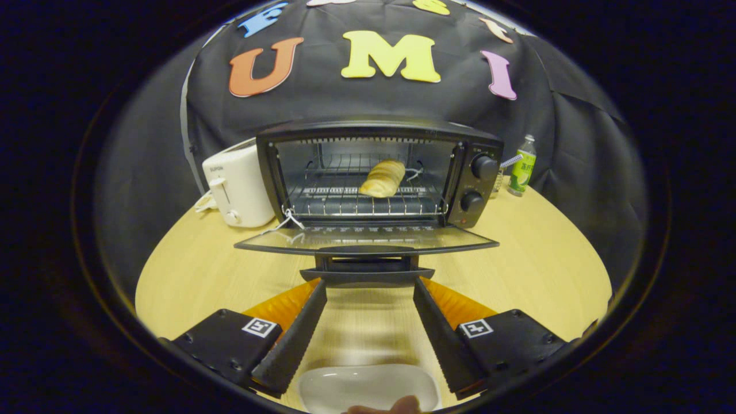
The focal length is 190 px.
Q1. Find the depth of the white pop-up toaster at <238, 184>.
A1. About 24.2 cm.

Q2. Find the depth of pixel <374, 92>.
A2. About 50.7 cm.

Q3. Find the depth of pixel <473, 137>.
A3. About 20.0 cm.

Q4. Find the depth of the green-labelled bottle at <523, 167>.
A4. About 37.8 cm.

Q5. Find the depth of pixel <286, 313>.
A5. About 8.4 cm.

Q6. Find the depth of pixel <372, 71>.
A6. About 46.1 cm.

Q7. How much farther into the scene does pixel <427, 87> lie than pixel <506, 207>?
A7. About 12.0 cm.

